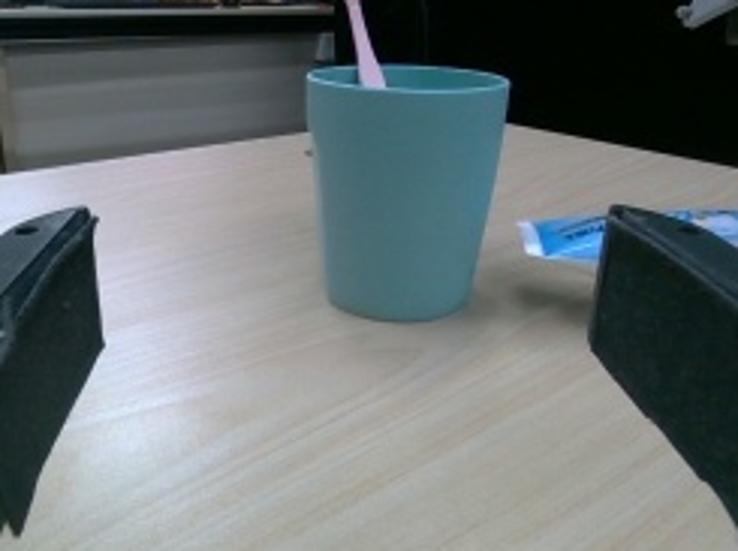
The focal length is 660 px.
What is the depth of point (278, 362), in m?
0.252
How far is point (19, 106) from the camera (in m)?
1.407
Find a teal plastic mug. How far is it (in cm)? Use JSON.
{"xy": [405, 136], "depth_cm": 24.9}
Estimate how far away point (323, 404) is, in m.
0.226
